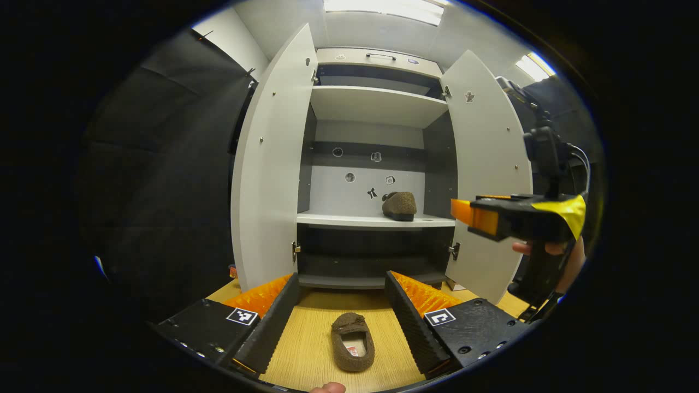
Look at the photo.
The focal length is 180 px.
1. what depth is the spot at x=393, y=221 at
Around 17.1 inches.
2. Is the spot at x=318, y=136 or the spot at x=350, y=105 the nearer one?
Looks like the spot at x=350, y=105.
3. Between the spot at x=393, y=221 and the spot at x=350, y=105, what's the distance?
Just about 18.7 inches.
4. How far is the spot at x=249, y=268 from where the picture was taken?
That's 7.5 inches.
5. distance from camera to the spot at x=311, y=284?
About 15.8 inches.
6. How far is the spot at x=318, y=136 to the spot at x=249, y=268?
About 24.5 inches apart.
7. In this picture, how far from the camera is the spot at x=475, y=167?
The camera is 13.9 inches from the spot at x=475, y=167.
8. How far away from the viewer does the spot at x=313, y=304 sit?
It's about 17.6 inches away.
